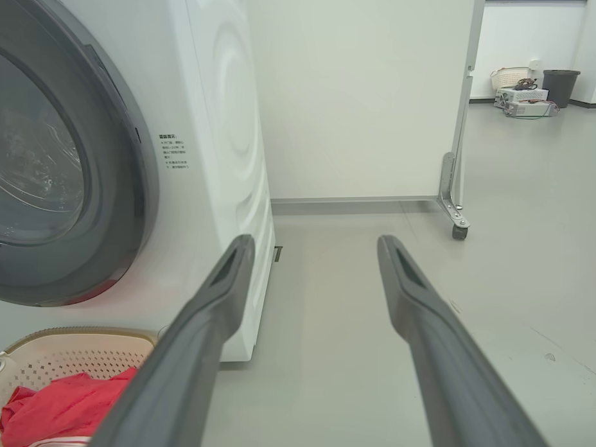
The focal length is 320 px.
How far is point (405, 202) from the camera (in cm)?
122.3
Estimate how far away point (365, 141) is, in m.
1.005
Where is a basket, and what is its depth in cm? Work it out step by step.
Position in the image: (505, 76)
Endpoints: (491, 80), (530, 72)
Size in pixels = sqrt((530 - 491)**2 + (80 - 72)**2) = 40 px
Actual size ~ 35.5 cm
Depth = focal length * actual size / size in pixels = 320 * 35.5 / 40 = 284.0 cm
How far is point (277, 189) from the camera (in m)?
1.119
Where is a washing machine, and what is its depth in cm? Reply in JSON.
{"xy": [88, 113], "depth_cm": 36.2}
